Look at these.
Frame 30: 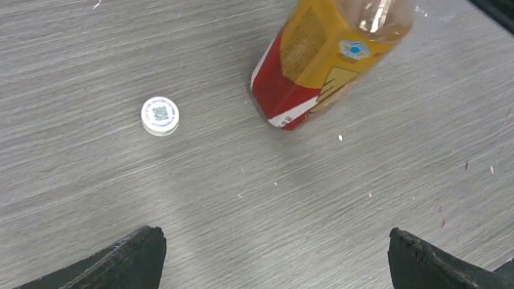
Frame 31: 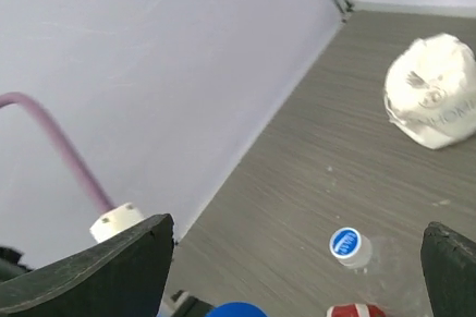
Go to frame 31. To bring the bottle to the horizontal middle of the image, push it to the left.
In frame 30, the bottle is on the right.
